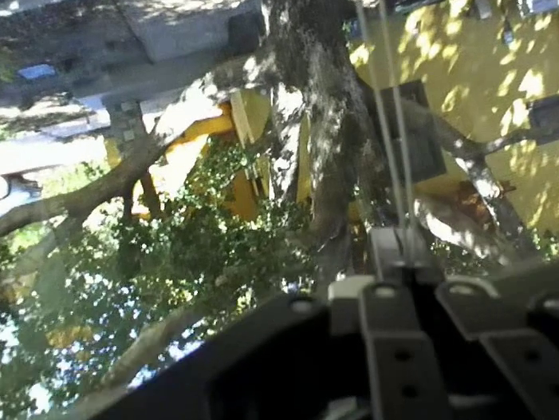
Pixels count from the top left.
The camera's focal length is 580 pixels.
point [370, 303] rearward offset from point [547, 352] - 2.6 centimetres.
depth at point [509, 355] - 9.8 centimetres.
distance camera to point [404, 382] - 9.2 centimetres.
